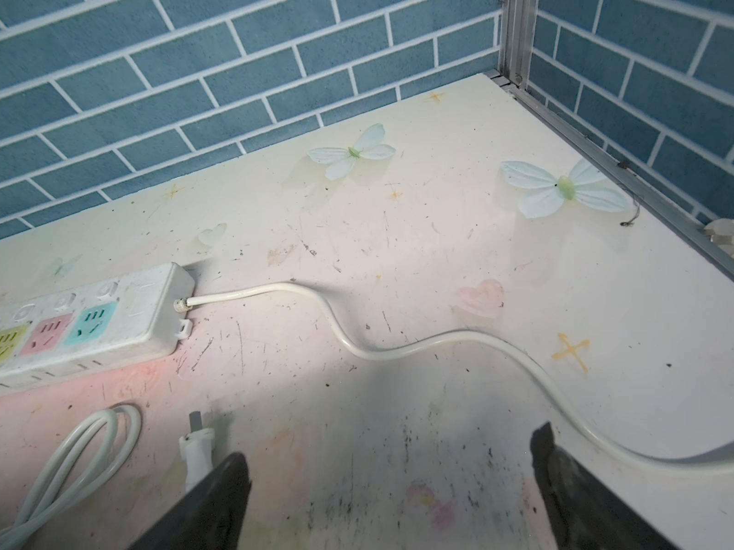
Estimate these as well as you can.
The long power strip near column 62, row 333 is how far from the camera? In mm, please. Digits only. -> 278
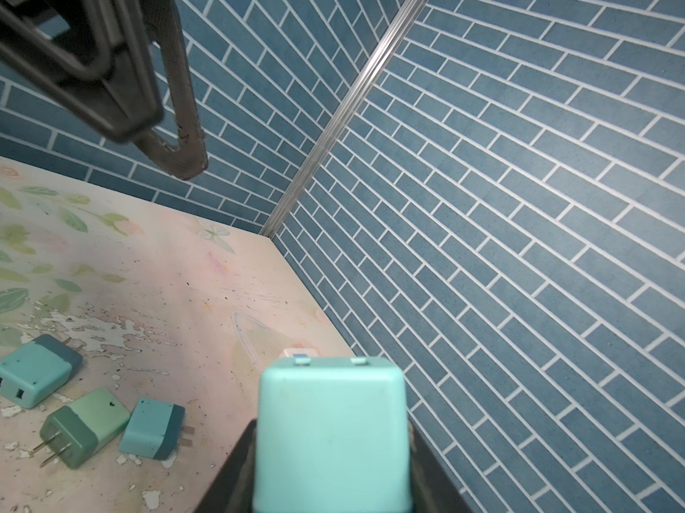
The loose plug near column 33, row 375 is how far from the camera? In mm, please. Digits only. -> 216
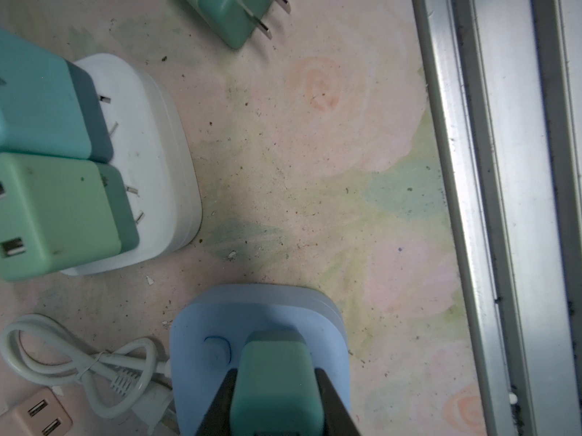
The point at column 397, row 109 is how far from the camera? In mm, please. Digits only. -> 128
